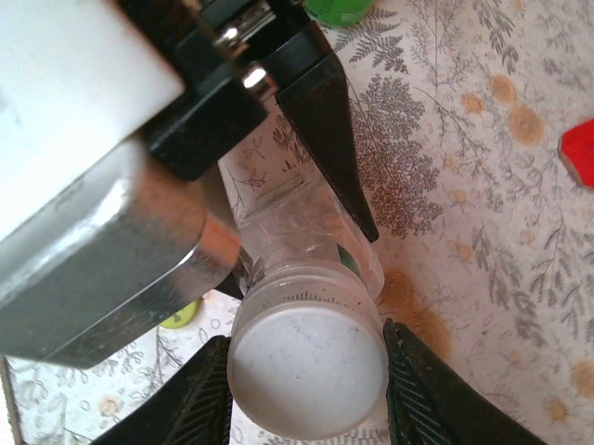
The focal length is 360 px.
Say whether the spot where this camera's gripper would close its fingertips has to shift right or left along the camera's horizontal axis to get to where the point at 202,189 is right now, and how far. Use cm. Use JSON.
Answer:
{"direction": "left", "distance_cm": 1.7}

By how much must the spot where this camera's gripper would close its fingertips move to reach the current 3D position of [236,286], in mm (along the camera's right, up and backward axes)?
(-27, 8, -49)

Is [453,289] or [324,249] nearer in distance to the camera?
[324,249]

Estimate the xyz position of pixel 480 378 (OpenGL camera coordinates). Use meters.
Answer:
(0.136, -0.114, -0.268)

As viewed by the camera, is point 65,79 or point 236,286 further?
point 236,286

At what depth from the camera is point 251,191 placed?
26.9 centimetres

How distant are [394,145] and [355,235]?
0.19 m

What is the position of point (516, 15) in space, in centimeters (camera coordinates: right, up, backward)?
(21.9, 21.2, -35.9)

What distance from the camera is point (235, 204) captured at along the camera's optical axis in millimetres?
265

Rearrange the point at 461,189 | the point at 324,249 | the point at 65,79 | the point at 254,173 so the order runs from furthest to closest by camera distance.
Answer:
the point at 461,189 > the point at 254,173 > the point at 324,249 > the point at 65,79

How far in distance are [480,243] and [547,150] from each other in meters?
0.12

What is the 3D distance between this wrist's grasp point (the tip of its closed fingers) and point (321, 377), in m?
0.01

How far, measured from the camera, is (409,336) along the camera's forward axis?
0.08 metres

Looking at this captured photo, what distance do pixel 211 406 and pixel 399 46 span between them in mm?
335

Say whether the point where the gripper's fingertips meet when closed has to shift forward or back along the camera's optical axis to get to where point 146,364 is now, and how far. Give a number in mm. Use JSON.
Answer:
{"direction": "forward", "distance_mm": 136}

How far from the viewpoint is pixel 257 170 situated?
274mm

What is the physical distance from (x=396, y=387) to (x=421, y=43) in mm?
333

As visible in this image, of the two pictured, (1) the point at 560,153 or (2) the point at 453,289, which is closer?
(2) the point at 453,289

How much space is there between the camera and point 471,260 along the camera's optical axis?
11.37 inches

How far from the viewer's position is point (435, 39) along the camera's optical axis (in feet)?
1.09

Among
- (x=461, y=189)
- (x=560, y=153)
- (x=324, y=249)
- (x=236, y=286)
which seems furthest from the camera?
(x=560, y=153)

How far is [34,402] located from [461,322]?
0.29 meters

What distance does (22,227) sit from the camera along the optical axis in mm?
49

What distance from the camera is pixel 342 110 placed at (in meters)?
0.11

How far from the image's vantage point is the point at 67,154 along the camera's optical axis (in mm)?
47

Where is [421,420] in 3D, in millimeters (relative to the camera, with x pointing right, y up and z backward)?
(25, -40, -73)

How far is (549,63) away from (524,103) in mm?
60
